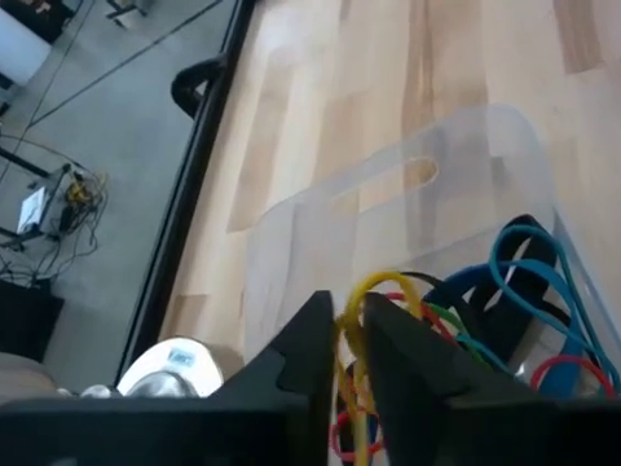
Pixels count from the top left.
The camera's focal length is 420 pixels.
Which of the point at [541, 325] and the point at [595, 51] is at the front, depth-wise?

the point at [541, 325]

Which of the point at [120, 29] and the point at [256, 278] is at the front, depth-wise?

the point at [256, 278]

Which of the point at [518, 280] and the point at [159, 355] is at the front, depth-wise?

the point at [518, 280]

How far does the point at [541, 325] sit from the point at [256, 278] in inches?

Around 7.7 inches.

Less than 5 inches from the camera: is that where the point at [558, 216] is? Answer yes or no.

No

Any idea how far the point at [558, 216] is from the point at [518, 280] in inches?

It comes to 2.2 inches.

